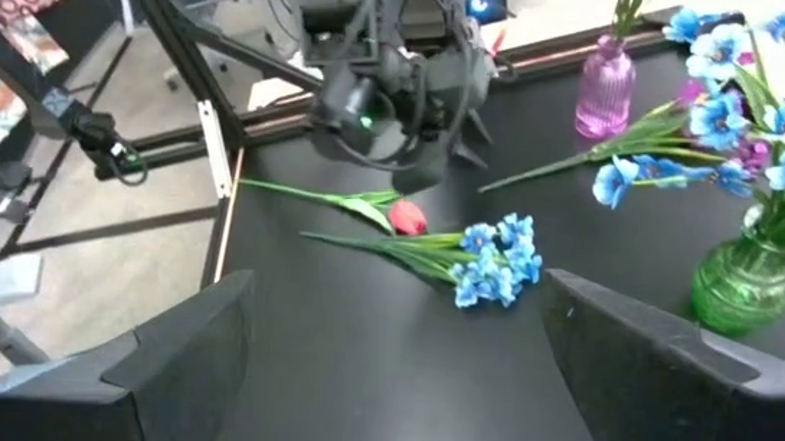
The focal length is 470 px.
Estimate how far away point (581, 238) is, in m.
0.534
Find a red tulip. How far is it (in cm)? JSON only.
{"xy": [405, 214], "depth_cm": 58.9}
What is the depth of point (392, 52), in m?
0.419
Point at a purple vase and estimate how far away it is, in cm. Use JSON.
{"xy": [607, 79], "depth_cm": 55.6}
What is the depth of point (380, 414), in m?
0.471
